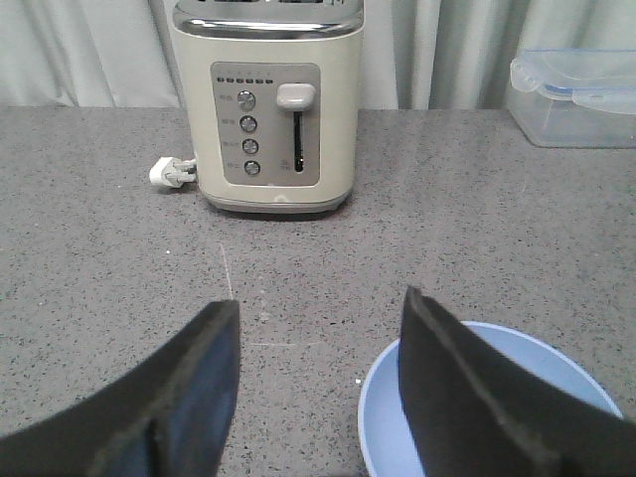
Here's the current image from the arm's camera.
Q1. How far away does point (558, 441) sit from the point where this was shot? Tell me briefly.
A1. Approximately 63 millimetres.

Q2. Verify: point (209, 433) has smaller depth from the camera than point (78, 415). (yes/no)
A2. no

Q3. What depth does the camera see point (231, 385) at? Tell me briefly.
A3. Somewhere near 106 millimetres.

